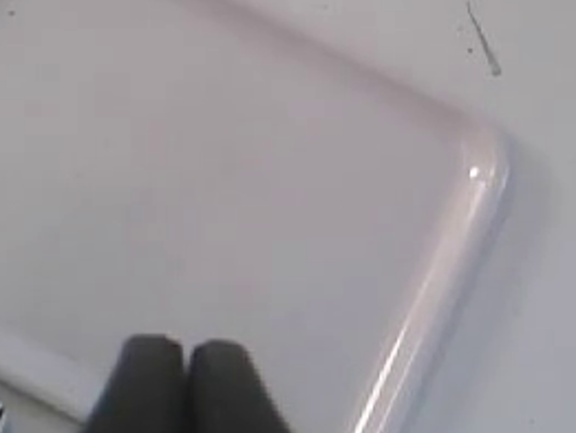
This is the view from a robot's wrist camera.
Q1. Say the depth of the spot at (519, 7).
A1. 50.7 cm

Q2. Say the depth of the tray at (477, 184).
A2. 48.2 cm

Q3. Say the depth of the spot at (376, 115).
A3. 48.7 cm

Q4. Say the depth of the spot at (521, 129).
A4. 49.2 cm

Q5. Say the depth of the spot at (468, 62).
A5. 49.8 cm

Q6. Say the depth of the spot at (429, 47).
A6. 49.9 cm

